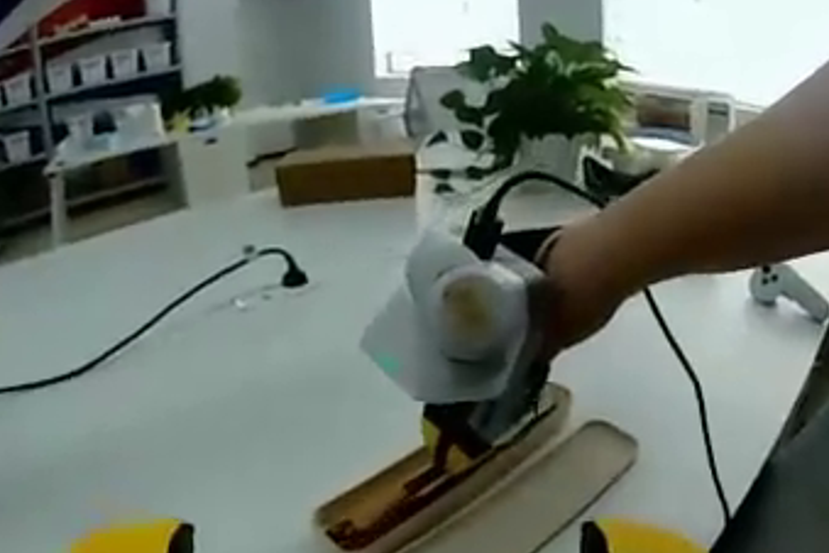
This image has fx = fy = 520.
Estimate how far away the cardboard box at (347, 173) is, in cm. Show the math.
Actual size ≈ 29.5 cm
Opposite edges: (278, 179), (414, 168)
Apparent size = √((414 - 278)² + (179 - 168)²) = 136 px
Depth = focal length × actual size / apparent size = 520 × 29.5 / 136 = 112.8 cm
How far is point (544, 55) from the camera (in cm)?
101.6
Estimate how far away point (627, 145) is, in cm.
108.9
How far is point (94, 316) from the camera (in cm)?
66.8
